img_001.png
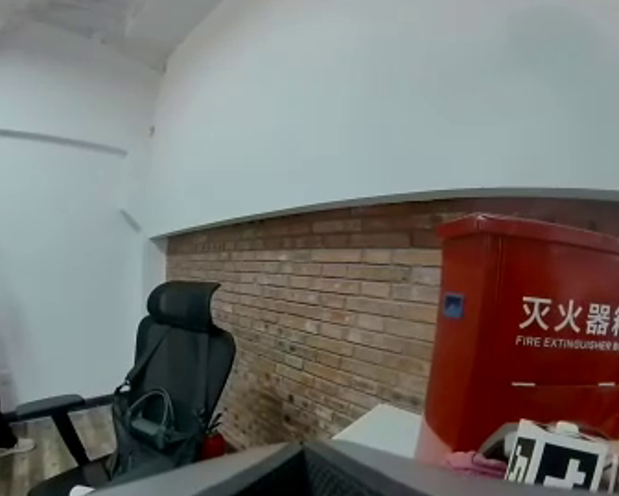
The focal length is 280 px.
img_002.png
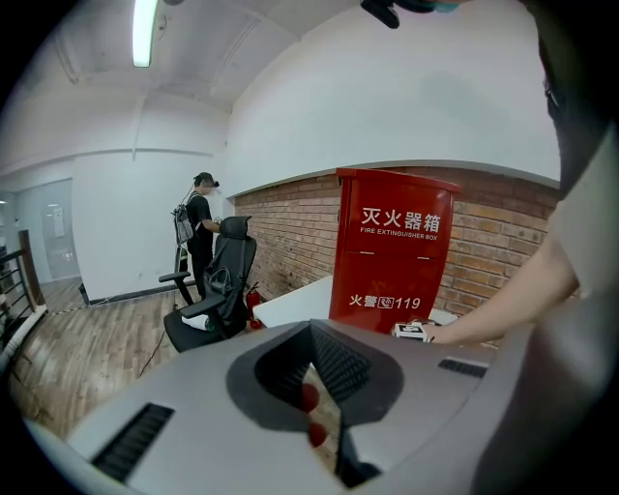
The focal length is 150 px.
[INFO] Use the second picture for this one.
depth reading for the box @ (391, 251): 0.36 m
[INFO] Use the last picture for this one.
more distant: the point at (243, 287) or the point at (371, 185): the point at (243, 287)
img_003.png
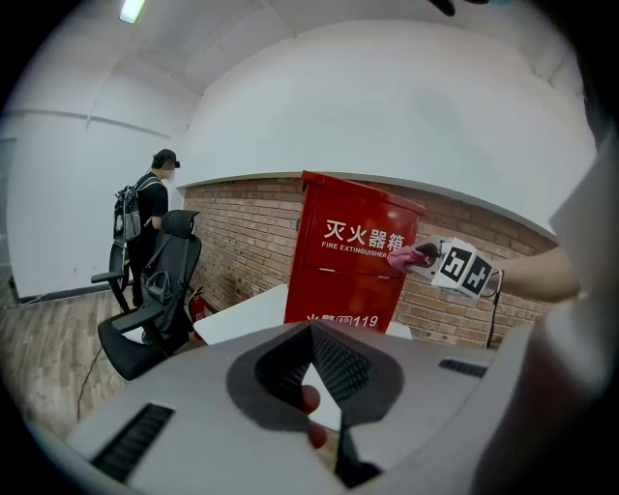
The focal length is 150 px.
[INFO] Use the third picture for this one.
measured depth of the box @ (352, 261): 0.36 m
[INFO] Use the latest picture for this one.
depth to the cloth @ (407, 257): 0.30 m
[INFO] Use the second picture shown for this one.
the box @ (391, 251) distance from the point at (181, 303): 2.45 m
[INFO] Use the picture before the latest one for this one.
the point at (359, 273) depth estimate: 0.39 m
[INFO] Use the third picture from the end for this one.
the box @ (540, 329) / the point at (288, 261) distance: 1.05 m
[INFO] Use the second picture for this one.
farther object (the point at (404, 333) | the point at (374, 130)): the point at (374, 130)
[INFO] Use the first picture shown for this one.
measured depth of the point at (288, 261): 1.27 m
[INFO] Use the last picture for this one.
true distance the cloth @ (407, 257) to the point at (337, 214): 0.20 m
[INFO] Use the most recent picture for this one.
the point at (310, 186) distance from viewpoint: 0.32 m
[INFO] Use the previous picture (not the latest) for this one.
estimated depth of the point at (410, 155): 0.50 m
